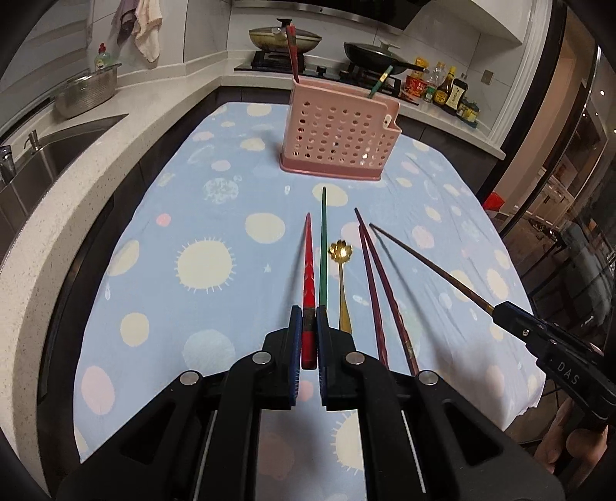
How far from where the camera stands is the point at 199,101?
489 millimetres

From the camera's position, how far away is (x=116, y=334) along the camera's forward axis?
161 millimetres

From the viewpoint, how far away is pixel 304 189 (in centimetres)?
34.4

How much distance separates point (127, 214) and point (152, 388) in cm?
26.8

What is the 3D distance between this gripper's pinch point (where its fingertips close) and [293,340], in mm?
44

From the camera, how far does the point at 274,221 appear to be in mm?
291

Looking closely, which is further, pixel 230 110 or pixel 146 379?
pixel 230 110

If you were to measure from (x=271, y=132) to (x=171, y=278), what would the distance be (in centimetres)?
35.8

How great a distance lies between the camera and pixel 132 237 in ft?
0.754

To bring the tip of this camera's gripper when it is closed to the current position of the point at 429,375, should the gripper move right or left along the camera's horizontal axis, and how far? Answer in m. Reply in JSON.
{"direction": "right", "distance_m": 0.038}

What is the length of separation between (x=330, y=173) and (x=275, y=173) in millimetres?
92

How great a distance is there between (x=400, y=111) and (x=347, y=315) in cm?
81.8

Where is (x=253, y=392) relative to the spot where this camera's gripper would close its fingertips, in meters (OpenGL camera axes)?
(-0.016, -0.006, 0.073)

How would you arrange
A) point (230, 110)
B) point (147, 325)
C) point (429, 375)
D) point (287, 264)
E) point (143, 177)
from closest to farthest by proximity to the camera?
point (429, 375) → point (147, 325) → point (287, 264) → point (143, 177) → point (230, 110)

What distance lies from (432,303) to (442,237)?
0.138 m

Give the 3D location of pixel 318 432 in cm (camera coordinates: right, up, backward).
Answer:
(0.8, -15.2, -15.4)

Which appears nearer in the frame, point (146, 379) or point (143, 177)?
point (146, 379)

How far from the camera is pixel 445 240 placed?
0.341 meters

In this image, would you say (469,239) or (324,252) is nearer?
(324,252)

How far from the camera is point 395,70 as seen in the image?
77.4cm

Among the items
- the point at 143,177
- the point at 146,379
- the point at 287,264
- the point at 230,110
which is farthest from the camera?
the point at 230,110

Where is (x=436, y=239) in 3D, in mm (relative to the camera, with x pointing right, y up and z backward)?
(202, 17, -338)

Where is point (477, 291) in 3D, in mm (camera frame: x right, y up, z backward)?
(254, -62, -288)

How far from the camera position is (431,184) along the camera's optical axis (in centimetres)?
45.5

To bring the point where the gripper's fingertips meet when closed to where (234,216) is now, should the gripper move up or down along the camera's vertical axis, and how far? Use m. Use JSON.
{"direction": "up", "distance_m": 0.076}

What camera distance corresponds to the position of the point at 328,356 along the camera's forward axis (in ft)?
0.250
